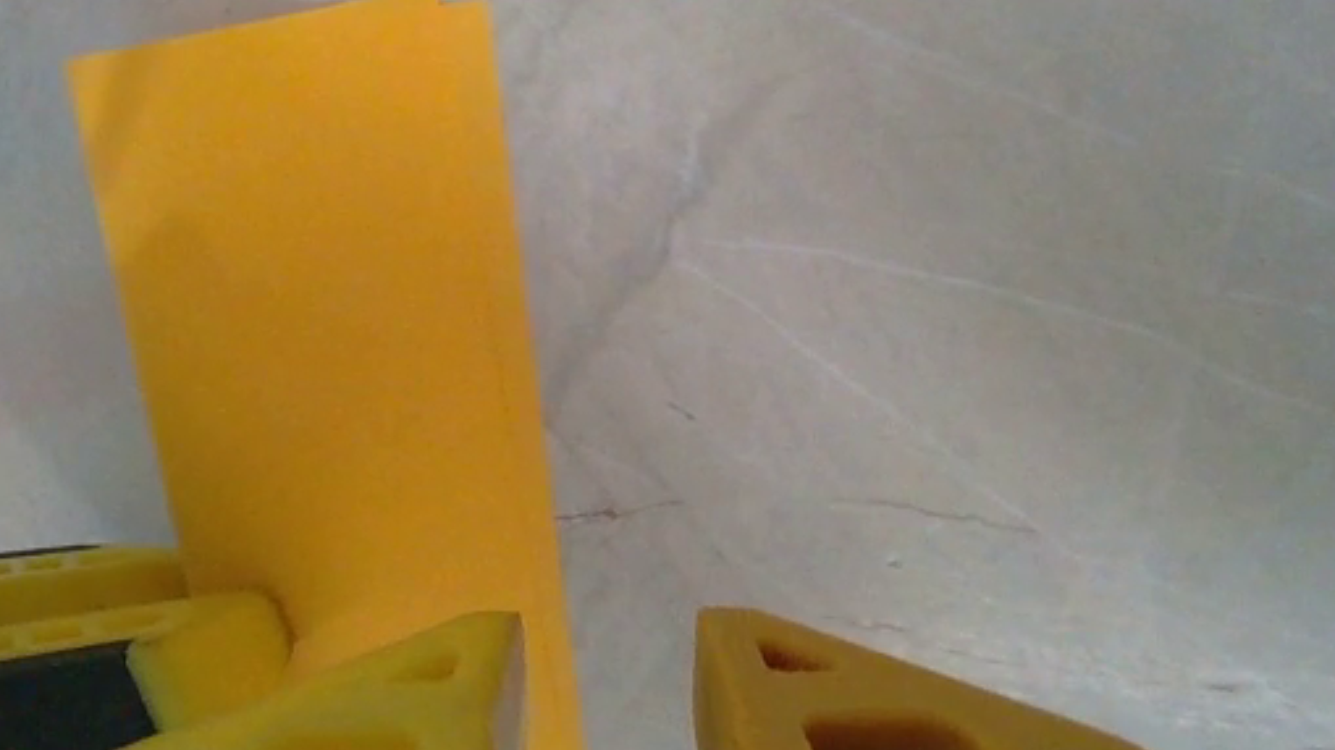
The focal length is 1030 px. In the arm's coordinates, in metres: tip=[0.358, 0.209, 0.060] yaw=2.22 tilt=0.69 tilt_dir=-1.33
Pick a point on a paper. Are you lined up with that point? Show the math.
Paper: pixel (329, 329)
Spot straight below the gripper: (836, 495)
Offset right in the image ~ -0.098 m
Offset up in the image ~ 0.008 m
Image right, in the arm's axes = (cos(yaw), sin(yaw)) = (cos(2.22), sin(2.22)) = (-0.605, 0.797)
Image up, in the arm's axes = (-sin(yaw), cos(yaw)) = (-0.797, -0.605)
Move = offset right * image right + offset up * image up = -0.098 * (-0.605, 0.797) + 0.008 * (-0.797, -0.605) = (0.053, -0.083) m
Target = tip + move = (0.358, 0.209) + (0.053, -0.083) = (0.411, 0.126) m
Length of the move = sqrt(0.053**2 + (-0.083)**2) = 0.098 m
Lined up (within 0.02 m)? 0.098 >= 0.02, so no
